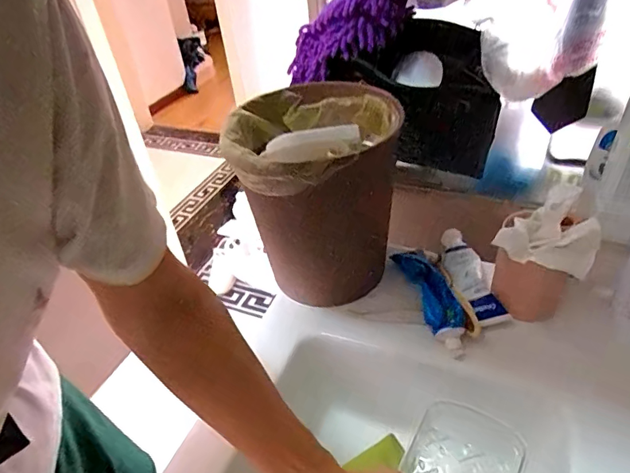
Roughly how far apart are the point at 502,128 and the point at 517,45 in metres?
0.117

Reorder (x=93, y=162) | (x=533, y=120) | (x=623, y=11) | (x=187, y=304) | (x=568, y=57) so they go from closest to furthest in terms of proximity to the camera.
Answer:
(x=93, y=162), (x=187, y=304), (x=568, y=57), (x=623, y=11), (x=533, y=120)

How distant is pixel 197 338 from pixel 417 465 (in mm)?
271

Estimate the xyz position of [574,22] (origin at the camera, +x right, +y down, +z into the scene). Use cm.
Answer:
(26.3, -21.7, 46.5)

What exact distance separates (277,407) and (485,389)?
263 millimetres

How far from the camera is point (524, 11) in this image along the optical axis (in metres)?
0.593

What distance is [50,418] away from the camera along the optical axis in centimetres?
45.9

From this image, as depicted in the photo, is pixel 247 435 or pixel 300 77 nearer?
pixel 247 435

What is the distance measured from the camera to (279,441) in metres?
0.409

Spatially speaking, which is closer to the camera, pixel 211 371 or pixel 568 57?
pixel 211 371

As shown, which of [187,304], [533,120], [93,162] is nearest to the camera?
[93,162]

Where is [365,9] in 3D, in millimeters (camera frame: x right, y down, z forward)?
(64, -289, 584)

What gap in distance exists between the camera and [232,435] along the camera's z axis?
0.405 meters

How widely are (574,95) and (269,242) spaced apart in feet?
1.426

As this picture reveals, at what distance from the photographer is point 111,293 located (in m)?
0.365

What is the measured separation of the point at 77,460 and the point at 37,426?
157mm

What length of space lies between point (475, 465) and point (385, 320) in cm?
19.4

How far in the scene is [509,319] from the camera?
563 millimetres

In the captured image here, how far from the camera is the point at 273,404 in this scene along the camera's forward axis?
415mm

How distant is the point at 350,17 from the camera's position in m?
0.592

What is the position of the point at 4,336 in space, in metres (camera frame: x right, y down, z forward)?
(-0.181, 0.058, 0.267)

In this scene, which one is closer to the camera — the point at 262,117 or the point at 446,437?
the point at 446,437

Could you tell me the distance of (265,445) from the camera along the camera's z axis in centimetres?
40.6
